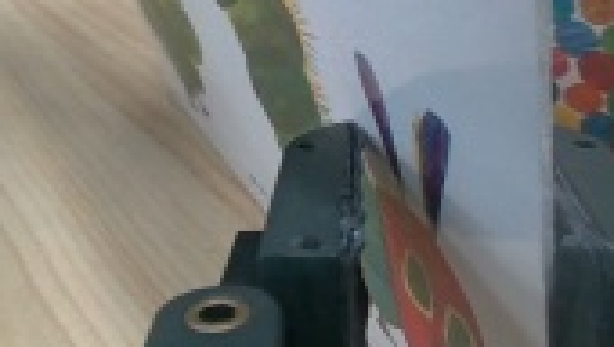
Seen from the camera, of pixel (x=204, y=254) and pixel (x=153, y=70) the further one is pixel (x=153, y=70).
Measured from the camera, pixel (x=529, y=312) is 7.7 centimeters away.
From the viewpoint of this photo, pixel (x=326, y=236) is 7.6 centimeters away.
